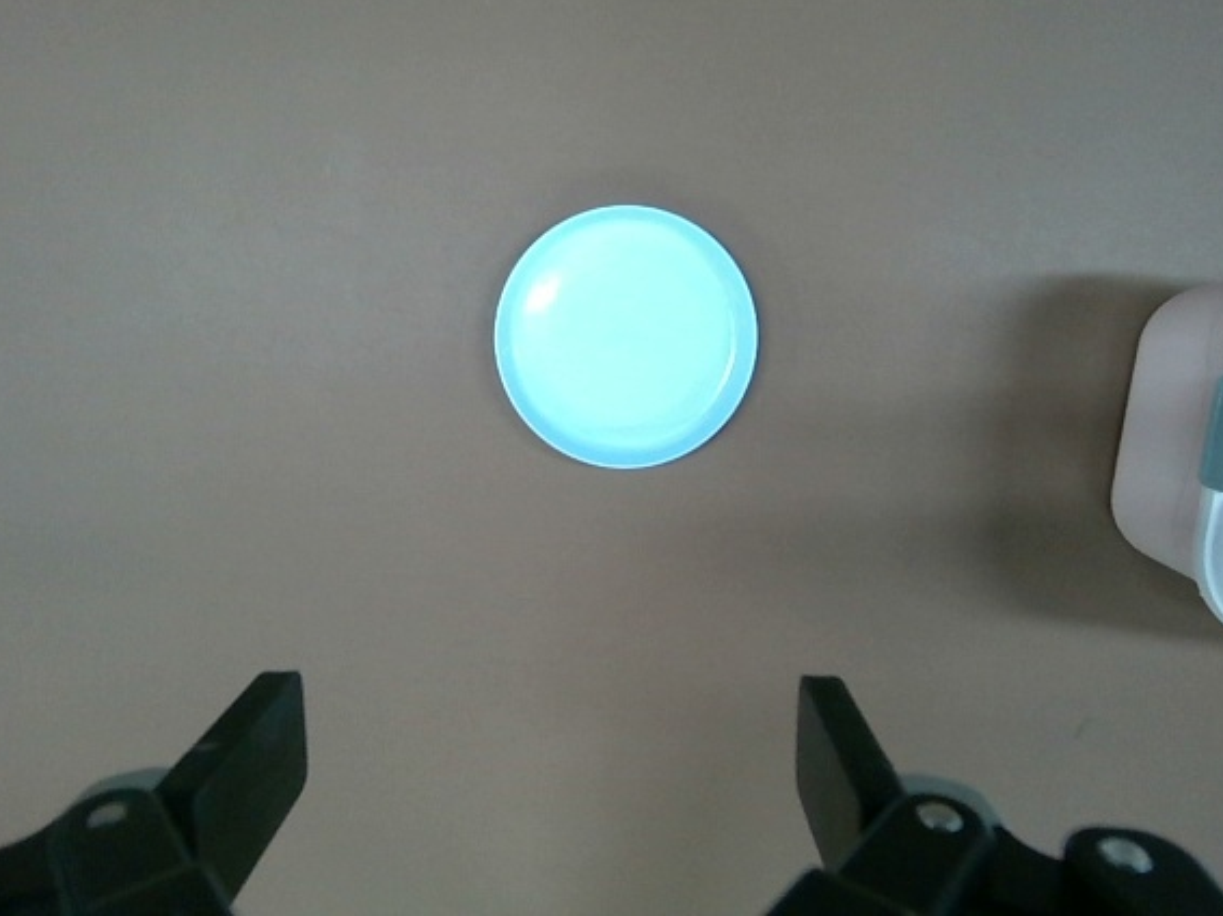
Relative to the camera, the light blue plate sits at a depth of 23.8 inches.
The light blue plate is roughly 7.3 inches across.
